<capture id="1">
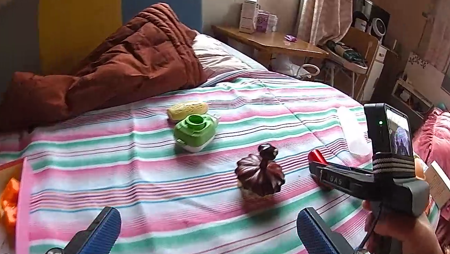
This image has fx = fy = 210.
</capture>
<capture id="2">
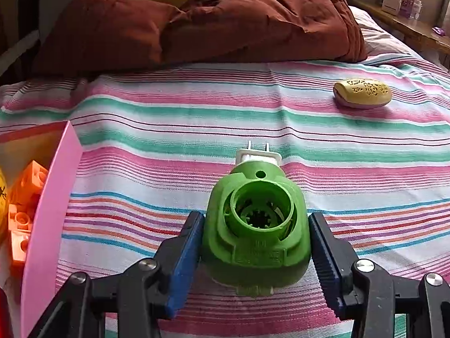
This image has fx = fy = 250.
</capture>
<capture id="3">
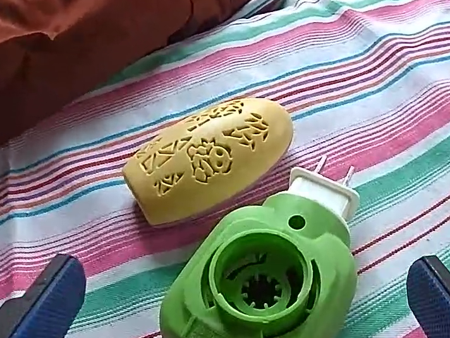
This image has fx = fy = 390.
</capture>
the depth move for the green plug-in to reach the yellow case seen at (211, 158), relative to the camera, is farther
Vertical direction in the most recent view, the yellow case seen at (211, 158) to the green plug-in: down.
